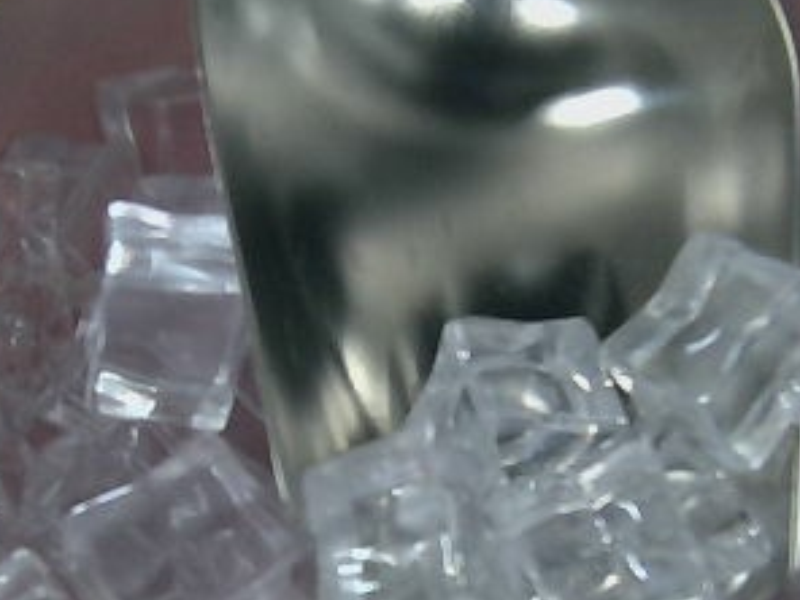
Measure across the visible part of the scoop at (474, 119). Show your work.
Physical size: about 9.5 cm
Edges: (220, 168), (793, 58)
Size in the image = sqrt((793 - 220)^2 + (168 - 58)^2) = 583 px
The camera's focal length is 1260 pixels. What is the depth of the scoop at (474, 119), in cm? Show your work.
Distance from the camera = focal length * physical size / size in the image = 1260 * 9.5 / 583 = 20.5 cm
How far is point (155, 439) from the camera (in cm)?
19.3
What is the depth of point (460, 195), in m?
0.201
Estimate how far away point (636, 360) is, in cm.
18.3
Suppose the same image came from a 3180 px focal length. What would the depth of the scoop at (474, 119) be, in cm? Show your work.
Distance from the camera = focal length * physical size / size in the image = 3180 * 9.5 / 583 = 51.8 cm
